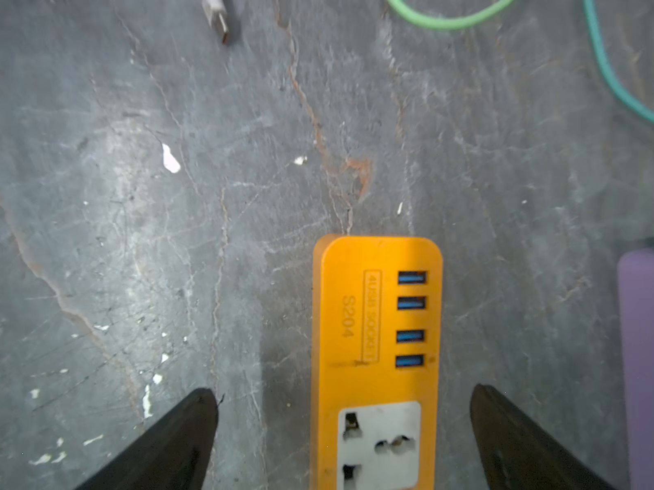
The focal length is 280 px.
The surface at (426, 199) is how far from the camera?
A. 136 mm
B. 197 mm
A
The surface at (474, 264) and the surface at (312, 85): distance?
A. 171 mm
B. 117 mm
B
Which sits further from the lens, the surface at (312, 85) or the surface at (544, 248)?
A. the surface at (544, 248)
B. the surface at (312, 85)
A
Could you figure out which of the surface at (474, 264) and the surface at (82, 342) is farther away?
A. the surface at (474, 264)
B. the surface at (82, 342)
A
